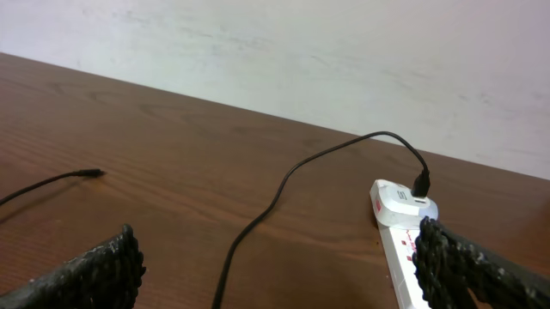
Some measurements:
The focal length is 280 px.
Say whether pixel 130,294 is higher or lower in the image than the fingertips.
Pixel 130,294 is lower in the image.
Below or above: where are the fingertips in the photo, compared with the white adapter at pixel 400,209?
In the photo, the fingertips are below the white adapter at pixel 400,209.
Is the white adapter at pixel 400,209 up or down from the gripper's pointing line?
Shift down.
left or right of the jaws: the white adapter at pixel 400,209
Hmm, right.
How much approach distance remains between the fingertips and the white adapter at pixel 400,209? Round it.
I'd say 19 centimeters.
